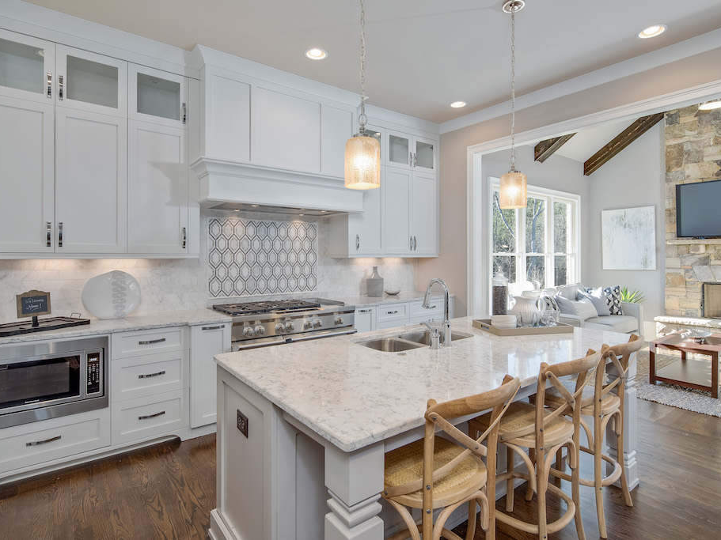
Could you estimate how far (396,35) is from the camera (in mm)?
2834

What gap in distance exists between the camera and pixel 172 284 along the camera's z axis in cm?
332

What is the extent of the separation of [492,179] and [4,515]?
537cm

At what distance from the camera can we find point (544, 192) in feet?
21.1

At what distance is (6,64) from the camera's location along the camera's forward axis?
2.50 meters

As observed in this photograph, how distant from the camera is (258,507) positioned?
1.57m

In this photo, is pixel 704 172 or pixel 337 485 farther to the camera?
pixel 704 172

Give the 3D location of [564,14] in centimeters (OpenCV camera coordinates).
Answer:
(128, -161, 257)

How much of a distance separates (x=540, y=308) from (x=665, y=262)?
5.01 meters

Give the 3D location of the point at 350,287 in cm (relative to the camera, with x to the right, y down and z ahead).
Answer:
(-11, 19, 444)

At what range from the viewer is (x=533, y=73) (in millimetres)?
3411

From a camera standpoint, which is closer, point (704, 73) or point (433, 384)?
point (433, 384)

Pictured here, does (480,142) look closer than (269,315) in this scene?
No

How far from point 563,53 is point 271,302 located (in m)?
3.08

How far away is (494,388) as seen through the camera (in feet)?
4.90

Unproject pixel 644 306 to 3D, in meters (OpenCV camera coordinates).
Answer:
(4.51, 0.58, 6.48)

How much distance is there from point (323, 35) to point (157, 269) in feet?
7.03

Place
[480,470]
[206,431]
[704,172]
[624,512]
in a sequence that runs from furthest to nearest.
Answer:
1. [704,172]
2. [206,431]
3. [624,512]
4. [480,470]

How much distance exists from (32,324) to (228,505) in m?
1.73

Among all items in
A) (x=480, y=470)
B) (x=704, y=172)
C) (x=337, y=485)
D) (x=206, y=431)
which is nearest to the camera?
(x=337, y=485)

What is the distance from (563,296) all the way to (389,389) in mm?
5086

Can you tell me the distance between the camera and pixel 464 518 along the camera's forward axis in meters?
2.02

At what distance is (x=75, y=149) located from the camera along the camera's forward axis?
8.80 feet
